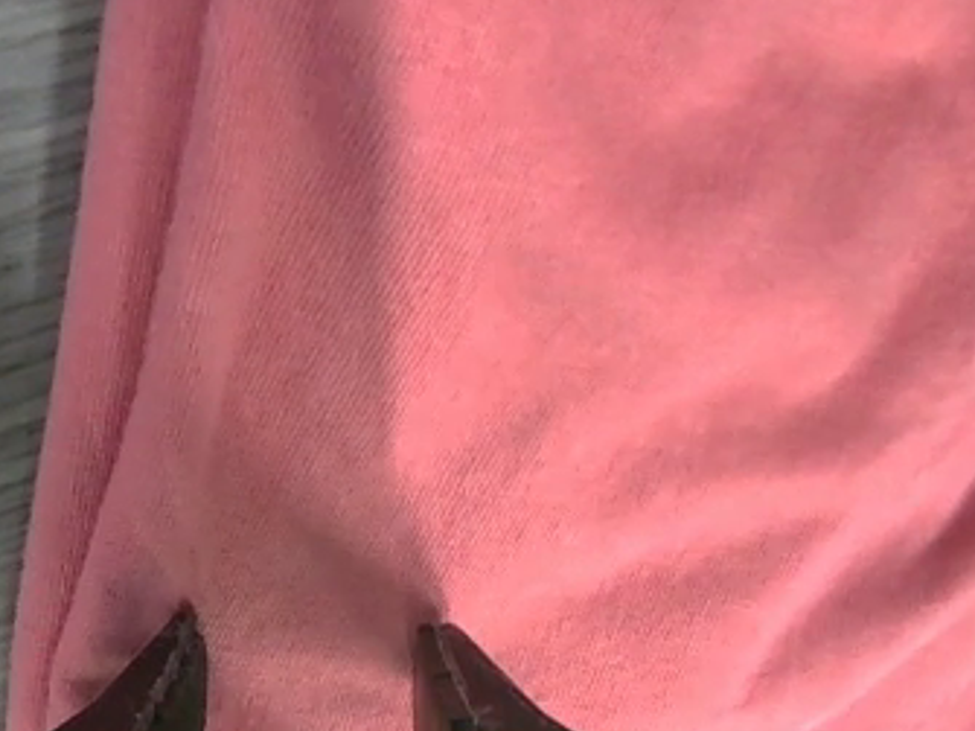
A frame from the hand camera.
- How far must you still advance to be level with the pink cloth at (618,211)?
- 0.028 m
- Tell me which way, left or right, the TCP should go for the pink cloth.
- Right
